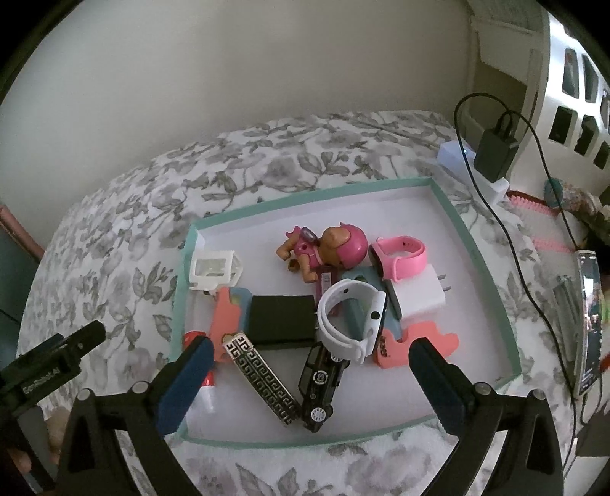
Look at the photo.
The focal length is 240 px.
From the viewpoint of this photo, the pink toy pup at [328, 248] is 0.189 metres away.
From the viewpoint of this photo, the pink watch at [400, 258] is 0.168 metres away.
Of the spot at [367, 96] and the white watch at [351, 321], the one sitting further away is the spot at [367, 96].
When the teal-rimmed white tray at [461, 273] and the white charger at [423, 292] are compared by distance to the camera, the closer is the white charger.
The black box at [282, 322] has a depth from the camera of 0.177 metres.
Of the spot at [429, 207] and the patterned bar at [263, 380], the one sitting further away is the spot at [429, 207].
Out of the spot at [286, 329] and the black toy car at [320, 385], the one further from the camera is the spot at [286, 329].
